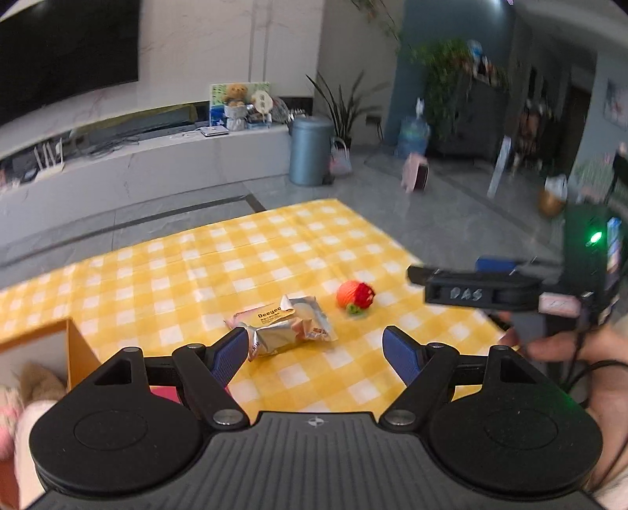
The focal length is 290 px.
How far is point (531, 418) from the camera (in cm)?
5.0
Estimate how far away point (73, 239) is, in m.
1.128
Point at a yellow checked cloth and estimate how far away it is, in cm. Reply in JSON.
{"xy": [164, 294], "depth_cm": 39.5}
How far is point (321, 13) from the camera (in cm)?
147.4
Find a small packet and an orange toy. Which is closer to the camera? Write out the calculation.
Small packet: at (275, 326), depth ~ 32.5 cm
Orange toy: at (354, 296), depth ~ 38.9 cm
Depths: 32.5 < 38.9
Answer: small packet
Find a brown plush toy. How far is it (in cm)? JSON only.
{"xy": [236, 91], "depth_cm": 152.4}
